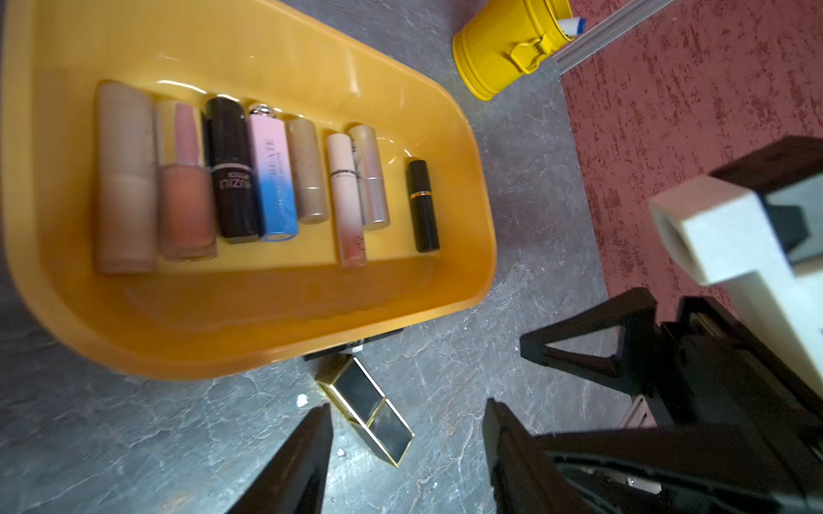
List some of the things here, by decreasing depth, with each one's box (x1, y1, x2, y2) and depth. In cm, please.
- yellow metal bucket: [453, 0, 574, 101], 33.1 cm
- black lipstick tube: [407, 160, 440, 253], 26.1 cm
- pink lip gloss tube: [326, 134, 366, 267], 20.9 cm
- beige lipstick tube: [286, 118, 329, 224], 19.0 cm
- black lipstick tube: [205, 97, 261, 244], 15.9 cm
- peach cosmetic bottle: [155, 100, 216, 261], 14.3 cm
- peach cosmetic bottle: [96, 82, 157, 275], 12.8 cm

